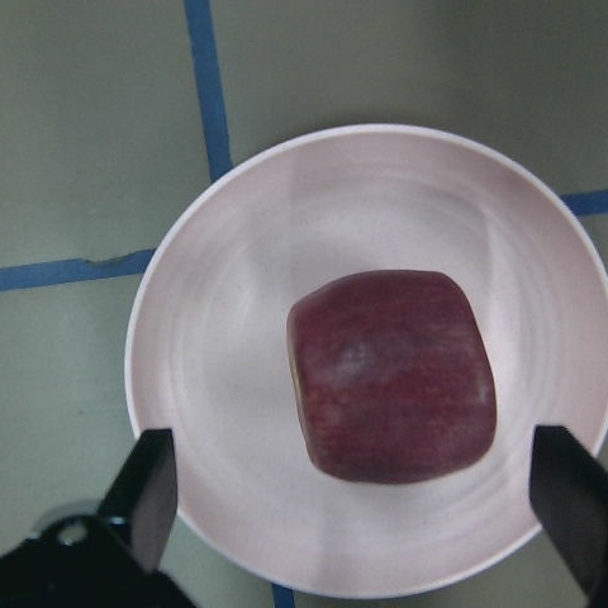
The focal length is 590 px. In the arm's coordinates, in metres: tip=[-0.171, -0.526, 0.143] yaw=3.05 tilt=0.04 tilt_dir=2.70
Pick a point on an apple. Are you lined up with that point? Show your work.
Apple: at (393, 373)
Where the gripper would land: (347, 420)
Gap right in the picture ≈ 0.014 m
Gap up in the picture ≈ 0.014 m
Picture right, in the arm's axes = (cos(yaw), sin(yaw)) = (cos(3.05), sin(3.05)) = (-0.996, 0.091)
Picture up, in the arm's axes = (-sin(yaw), cos(yaw)) = (-0.091, -0.996)
Move = gap right × picture right + gap up × picture up = 0.014 × (-0.996, 0.091) + 0.014 × (-0.091, -0.996) = (-0.015, -0.013) m
Goal = tip + move = (-0.171, -0.526) + (-0.015, -0.013) = (-0.186, -0.539) m
Length of the move = √((-0.015)² + (-0.013)²) = 0.01985 m
Lined up (within 0.02 m)? 0.01985 < 0.02, so yes
